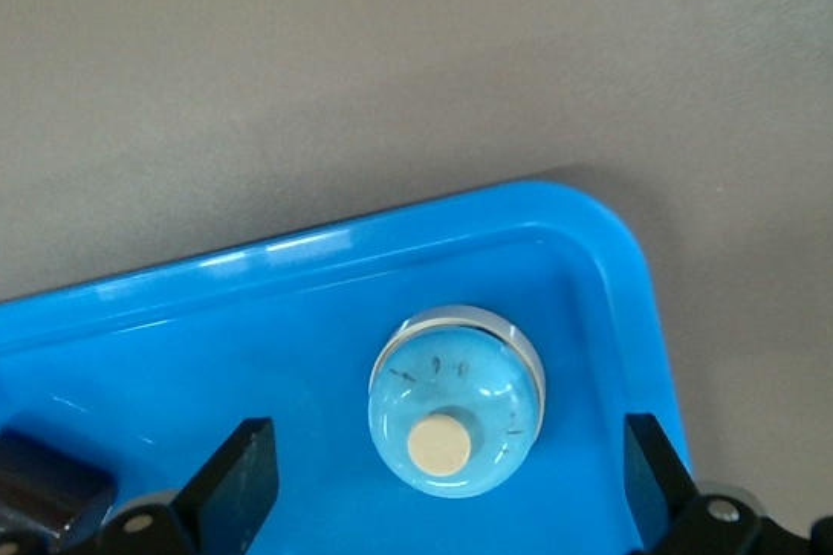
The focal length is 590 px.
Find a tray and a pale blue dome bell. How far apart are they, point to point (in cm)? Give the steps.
Tray: pixel (136, 369), depth ≈ 24.1 cm
Pale blue dome bell: pixel (459, 379), depth ≈ 18.8 cm
Difference in the image plane ≈ 13.6 cm
Depth difference = 24.1 - 18.8 = 5.3 cm
Distance = sqrt(difference in the image plane^2 + depth difference^2) = sqrt(13.6^2 + 5.3^2) = 14.6 cm
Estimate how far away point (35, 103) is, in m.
0.229
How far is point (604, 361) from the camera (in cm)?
21.1
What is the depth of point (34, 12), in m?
0.223
